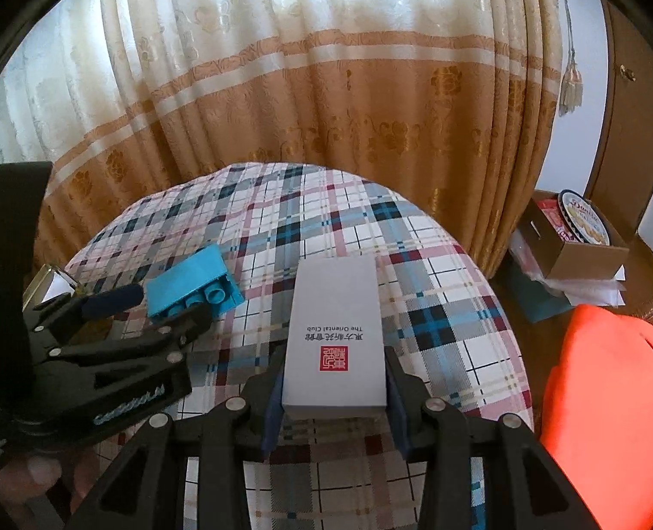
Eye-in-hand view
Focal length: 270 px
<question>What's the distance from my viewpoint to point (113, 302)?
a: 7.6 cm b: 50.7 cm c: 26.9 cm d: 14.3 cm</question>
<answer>d</answer>
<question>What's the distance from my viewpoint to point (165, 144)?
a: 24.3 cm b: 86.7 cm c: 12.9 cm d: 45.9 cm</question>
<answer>d</answer>
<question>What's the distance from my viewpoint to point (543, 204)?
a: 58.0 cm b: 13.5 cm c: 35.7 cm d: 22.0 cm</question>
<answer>a</answer>
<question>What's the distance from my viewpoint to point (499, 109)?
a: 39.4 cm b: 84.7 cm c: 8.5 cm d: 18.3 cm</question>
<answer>a</answer>
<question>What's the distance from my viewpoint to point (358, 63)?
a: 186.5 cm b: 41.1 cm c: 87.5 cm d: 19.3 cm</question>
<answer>b</answer>
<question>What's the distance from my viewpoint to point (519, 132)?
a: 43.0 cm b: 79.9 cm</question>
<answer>a</answer>
